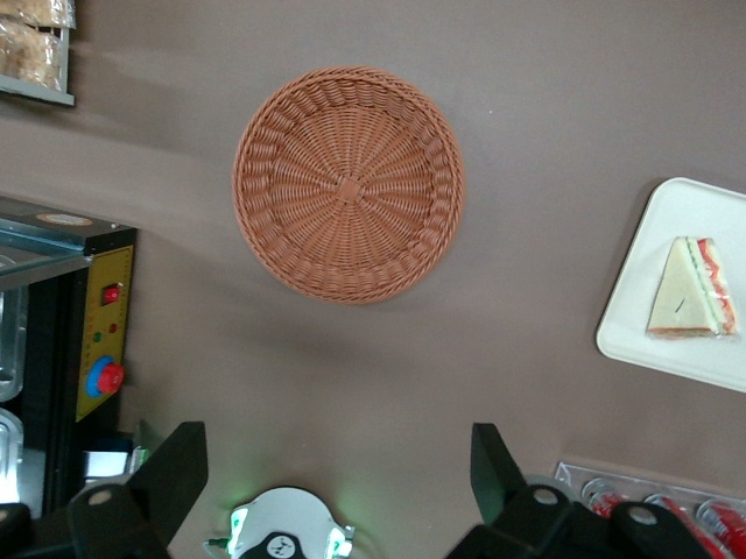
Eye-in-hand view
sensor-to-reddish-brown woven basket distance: 603 mm
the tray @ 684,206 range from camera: 610 mm
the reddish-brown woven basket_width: 288 mm
